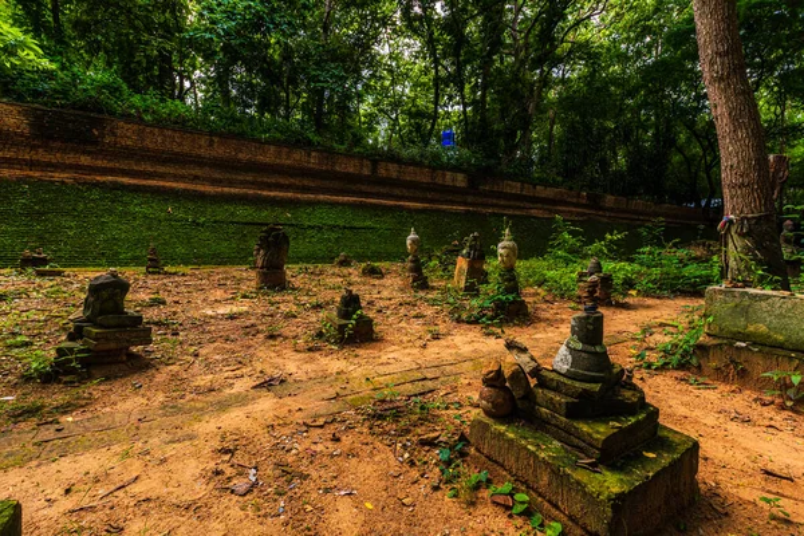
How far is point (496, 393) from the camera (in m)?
1.92
